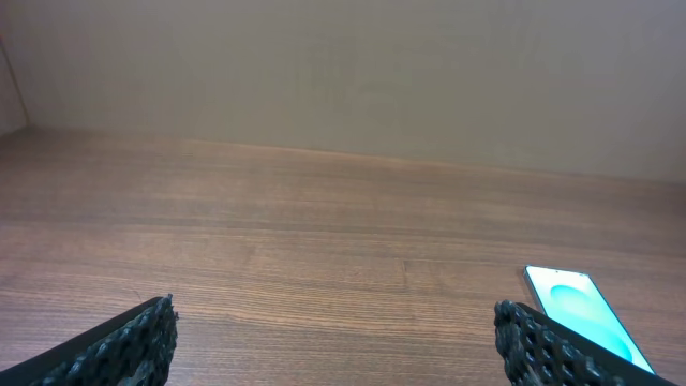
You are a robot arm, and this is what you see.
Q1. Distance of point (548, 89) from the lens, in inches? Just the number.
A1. 22.5

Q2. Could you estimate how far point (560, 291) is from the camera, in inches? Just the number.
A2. 13.9

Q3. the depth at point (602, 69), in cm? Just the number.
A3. 55.3

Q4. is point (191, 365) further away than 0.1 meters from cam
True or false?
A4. true

